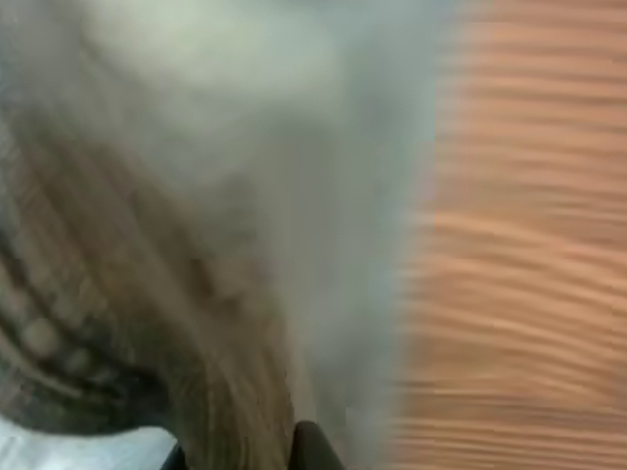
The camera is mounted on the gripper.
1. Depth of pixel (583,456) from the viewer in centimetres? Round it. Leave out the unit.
27
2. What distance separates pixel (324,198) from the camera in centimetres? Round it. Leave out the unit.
25
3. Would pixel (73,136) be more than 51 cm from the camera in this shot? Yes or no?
no
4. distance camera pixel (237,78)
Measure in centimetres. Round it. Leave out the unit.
24
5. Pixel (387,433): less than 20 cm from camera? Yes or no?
no
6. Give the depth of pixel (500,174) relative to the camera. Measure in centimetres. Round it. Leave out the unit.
26
